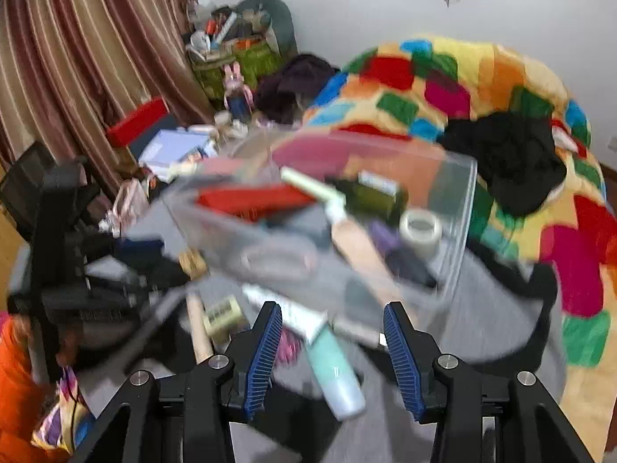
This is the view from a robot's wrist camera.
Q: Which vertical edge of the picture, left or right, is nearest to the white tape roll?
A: right
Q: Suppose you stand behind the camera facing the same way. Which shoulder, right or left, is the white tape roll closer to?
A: right
